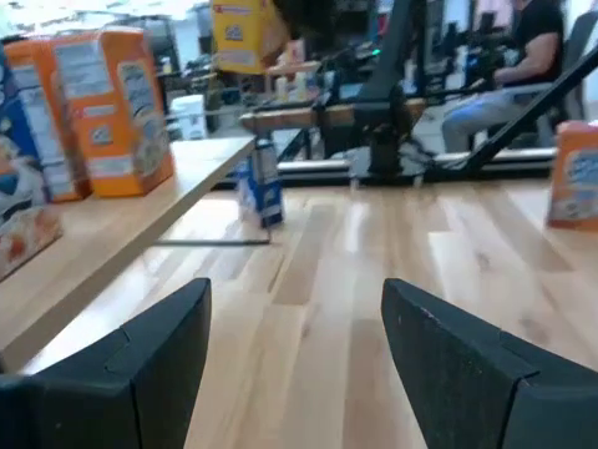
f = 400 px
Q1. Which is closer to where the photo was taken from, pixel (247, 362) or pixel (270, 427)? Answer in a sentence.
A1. Between pixel (247, 362) and pixel (270, 427), the one closer to the camera is pixel (270, 427).

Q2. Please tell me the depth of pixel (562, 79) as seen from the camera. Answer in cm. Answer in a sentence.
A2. Pixel (562, 79) appears at a camera distance of 64.1 cm.

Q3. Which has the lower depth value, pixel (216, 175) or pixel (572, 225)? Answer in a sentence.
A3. Comparing pixel (216, 175) and pixel (572, 225), the smaller distance from the camera belongs to pixel (216, 175).

